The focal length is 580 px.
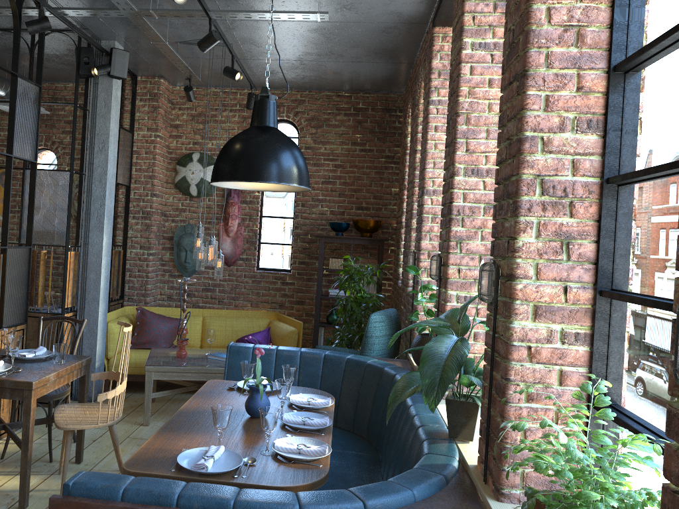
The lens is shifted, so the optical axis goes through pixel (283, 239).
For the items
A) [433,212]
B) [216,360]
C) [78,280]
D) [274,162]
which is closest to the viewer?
[274,162]

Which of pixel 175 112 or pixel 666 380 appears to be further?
pixel 175 112

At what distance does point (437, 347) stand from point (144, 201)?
4.82 meters

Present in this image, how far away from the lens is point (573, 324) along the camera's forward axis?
180 cm

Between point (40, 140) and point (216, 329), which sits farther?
point (40, 140)

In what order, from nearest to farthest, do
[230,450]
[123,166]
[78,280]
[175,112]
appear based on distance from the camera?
[230,450]
[78,280]
[123,166]
[175,112]

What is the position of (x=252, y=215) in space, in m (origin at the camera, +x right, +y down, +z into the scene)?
(-0.37, -0.27, 6.73)

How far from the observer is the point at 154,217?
256 inches

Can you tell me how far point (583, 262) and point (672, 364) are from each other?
0.96 m

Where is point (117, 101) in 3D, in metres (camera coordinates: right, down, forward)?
(-1.56, -1.29, 5.48)

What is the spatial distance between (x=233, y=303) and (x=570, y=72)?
5311mm

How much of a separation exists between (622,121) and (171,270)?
563cm

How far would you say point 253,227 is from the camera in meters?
6.74

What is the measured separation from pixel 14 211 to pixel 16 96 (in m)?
3.20

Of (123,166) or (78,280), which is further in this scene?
(123,166)

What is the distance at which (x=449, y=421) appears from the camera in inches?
94.2

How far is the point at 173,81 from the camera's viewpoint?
6.66 meters

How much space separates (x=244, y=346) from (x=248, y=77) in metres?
2.81

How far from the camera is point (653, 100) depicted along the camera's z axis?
5.25 ft

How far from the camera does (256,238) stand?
6734 millimetres

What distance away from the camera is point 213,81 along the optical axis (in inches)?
258

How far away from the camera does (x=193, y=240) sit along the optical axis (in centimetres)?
670

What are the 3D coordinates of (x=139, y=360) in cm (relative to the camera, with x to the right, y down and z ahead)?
(-141, 118, 571)
